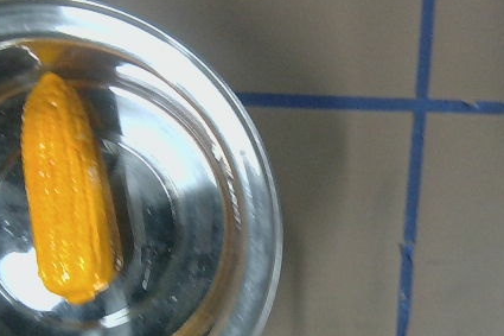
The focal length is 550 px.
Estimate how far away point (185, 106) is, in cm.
30.2
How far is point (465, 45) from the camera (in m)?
0.402
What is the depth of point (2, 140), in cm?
34.5
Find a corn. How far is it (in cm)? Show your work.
Pixel: (76, 242)
Edge pixels: (49, 72), (85, 302)
Apparent span = √((85 - 49)² + (302 - 72)²) = 233 px
True span ≈ 13.5 cm
Depth = focal length × true span / apparent span = 550 × 13.5 / 233 = 31.9 cm
